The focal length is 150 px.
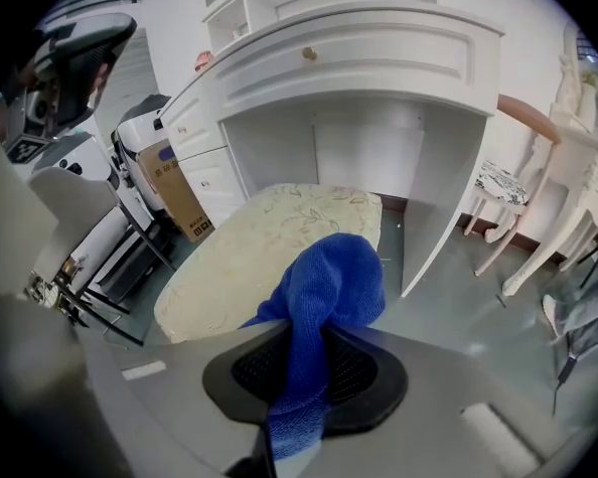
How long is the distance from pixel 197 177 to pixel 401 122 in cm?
94.5

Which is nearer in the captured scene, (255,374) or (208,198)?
(255,374)

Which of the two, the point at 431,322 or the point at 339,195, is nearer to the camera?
the point at 339,195

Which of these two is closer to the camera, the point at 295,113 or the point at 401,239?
the point at 295,113

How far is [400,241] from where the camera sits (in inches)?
26.82

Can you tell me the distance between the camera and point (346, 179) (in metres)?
0.873

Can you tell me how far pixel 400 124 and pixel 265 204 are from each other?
2.534 ft

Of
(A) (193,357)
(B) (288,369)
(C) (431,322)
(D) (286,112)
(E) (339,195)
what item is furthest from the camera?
(D) (286,112)

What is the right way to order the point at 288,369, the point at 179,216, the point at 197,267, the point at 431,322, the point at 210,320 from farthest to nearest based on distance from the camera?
the point at 179,216
the point at 431,322
the point at 197,267
the point at 210,320
the point at 288,369

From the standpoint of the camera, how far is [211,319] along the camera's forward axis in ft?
0.447

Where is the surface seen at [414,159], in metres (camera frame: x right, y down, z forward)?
(0.580, -0.413, 0.605)

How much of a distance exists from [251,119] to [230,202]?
31.4 cm

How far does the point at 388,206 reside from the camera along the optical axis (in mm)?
841

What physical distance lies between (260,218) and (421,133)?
0.834m

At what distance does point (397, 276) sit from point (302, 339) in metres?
0.636

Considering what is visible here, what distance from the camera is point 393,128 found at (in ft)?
1.847

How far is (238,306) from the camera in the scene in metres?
0.142

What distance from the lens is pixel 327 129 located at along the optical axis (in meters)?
0.721

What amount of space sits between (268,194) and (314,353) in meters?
0.260

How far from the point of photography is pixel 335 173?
882 millimetres

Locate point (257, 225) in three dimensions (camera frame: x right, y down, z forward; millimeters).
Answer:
(-60, -19, 217)

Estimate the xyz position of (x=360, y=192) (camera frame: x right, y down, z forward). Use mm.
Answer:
(104, -79, 239)

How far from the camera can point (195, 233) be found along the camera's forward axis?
0.956m
